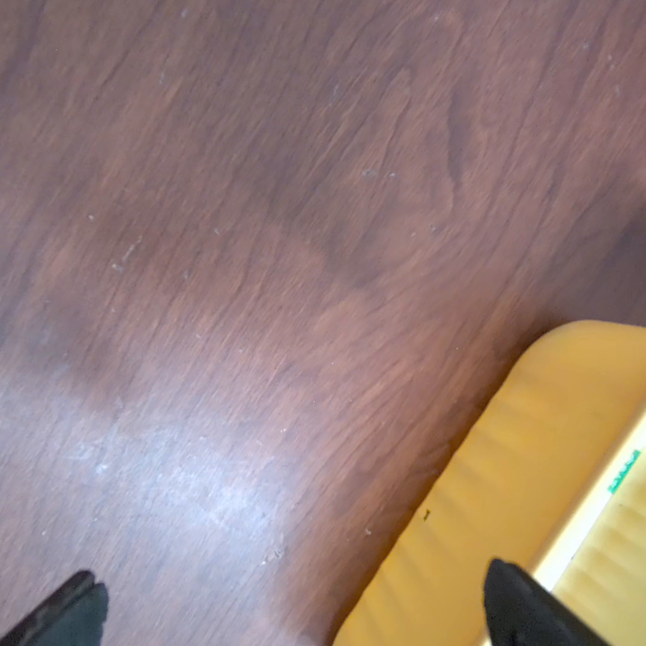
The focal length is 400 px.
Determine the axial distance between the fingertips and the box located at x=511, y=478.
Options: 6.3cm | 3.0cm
6.3cm
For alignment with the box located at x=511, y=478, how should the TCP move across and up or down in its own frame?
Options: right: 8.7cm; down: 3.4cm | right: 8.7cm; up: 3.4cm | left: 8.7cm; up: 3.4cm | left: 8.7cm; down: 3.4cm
right: 8.7cm; down: 3.4cm
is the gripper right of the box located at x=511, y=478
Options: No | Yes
No
